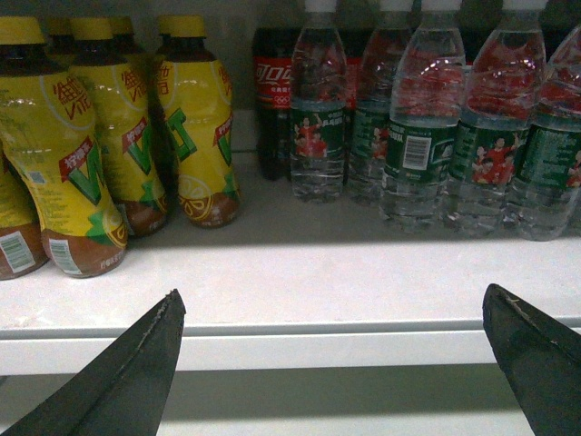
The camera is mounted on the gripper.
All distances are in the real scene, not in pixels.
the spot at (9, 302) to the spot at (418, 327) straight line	33.5 cm
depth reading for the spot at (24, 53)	24.8 cm
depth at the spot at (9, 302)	30.0 cm
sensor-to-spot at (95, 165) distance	29.6 cm
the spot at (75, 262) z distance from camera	30.8 cm
